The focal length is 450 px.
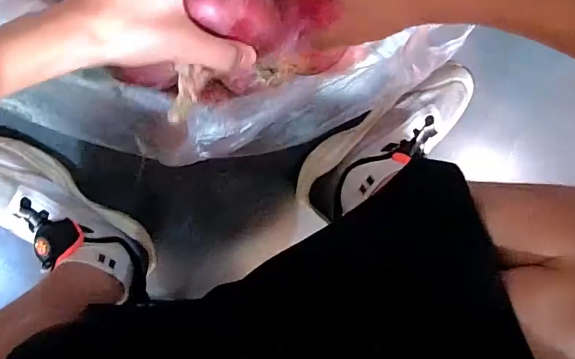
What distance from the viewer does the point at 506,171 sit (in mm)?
771

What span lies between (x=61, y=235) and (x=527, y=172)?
780 millimetres

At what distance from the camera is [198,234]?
2.060 feet

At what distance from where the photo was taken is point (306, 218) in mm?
655

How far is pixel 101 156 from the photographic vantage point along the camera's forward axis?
0.519m

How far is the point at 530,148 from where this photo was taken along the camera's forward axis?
30.05 inches

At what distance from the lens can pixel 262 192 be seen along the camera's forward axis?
2.008 ft

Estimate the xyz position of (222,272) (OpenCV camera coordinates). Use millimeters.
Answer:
(-96, 145, 687)

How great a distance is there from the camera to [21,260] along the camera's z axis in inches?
22.59

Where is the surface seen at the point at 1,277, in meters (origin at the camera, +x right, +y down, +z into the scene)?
(-0.410, 0.162, 0.561)

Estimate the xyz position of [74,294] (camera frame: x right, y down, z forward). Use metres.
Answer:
(-0.188, 0.111, 0.371)

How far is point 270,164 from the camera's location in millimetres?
584

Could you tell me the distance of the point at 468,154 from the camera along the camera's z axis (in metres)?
0.742

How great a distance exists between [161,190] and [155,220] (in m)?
0.051
